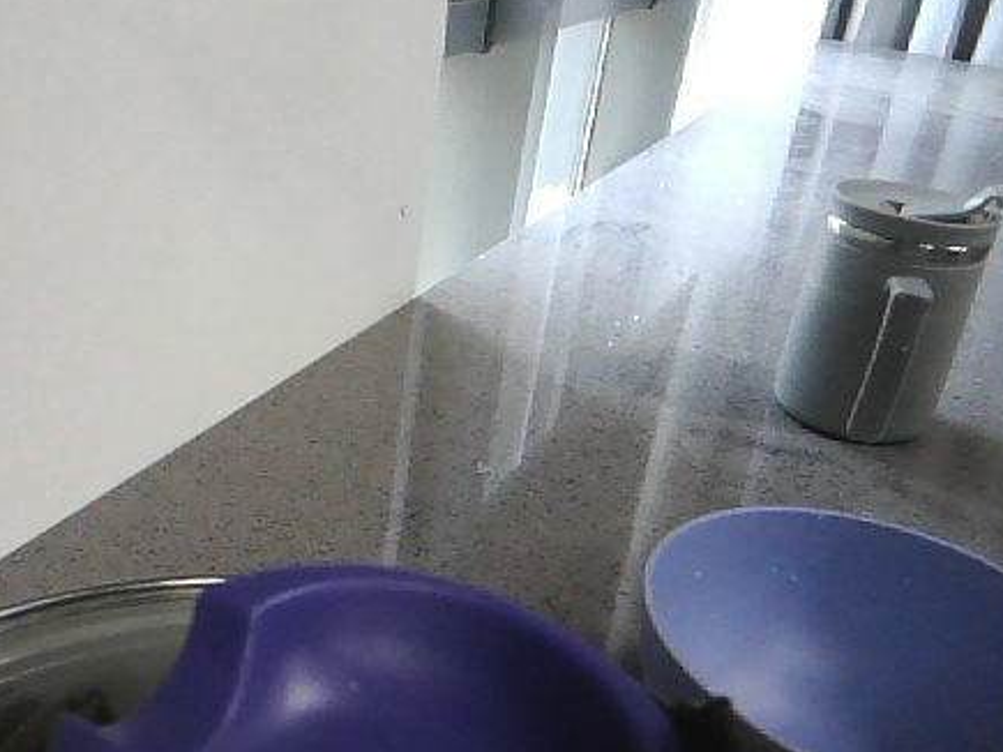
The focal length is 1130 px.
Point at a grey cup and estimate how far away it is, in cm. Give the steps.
Location: (900, 259)
Endpoints: (843, 436), (923, 188)
Apparent span = √((923 - 843)² + (436 - 188)²) = 261 px
Actual span ≈ 13.8 cm
Depth = focal length × actual span / apparent span = 1130 × 13.8 / 261 = 59.7 cm
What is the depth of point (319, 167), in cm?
57.1
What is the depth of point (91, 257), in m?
0.434
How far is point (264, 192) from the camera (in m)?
0.533
